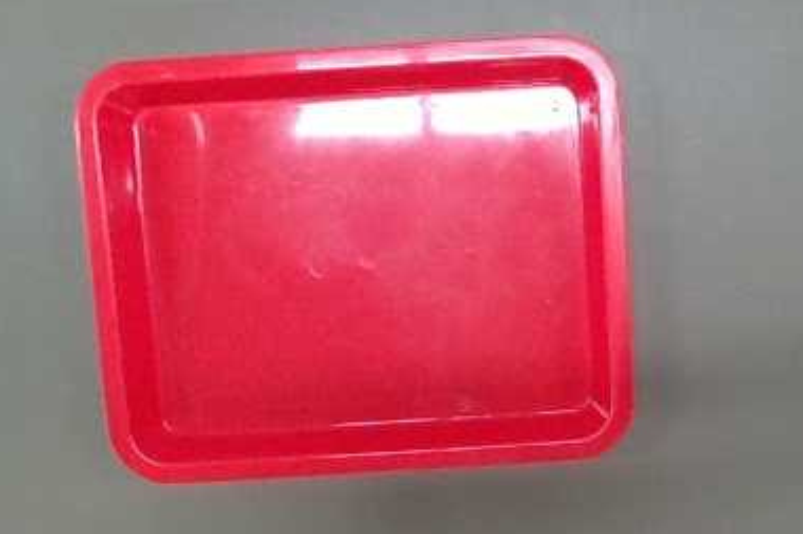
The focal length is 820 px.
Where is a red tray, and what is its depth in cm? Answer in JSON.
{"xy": [121, 285], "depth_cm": 51.6}
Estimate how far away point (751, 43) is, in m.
0.53
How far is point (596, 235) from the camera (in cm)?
52.1
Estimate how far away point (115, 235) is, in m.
0.51
